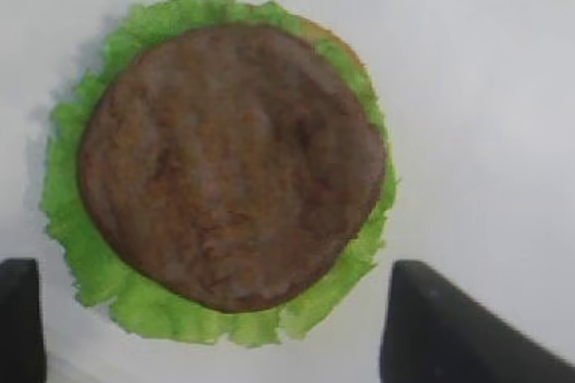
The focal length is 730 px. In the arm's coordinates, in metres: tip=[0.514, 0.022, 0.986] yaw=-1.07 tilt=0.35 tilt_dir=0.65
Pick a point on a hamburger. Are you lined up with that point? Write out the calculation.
Hamburger: pixel (228, 178)
Spot straight below the gripper: (233, 232)
Gap right in the picture ≈ -0.002 m
Gap up in the picture ≈ 0.017 m
Picture right, in the arm's axes = (cos(yaw), sin(yaw)) = (cos(-1.07), sin(-1.07)) = (0.480, -0.877)
Picture up, in the arm's axes = (-sin(yaw), cos(yaw)) = (0.877, 0.480)
Move = gap right × picture right + gap up × picture up = -0.002 × (0.480, -0.877) + 0.017 × (0.877, 0.480) = (0.014, 0.010) m
New position = tip + move = (0.514, 0.022) + (0.014, 0.010) = (0.528, 0.032) m
Length of the move = √(0.014² + 0.010²) = 0.017 m
Lined up (within 0.02 m)? 0.017 < 0.02, so yes
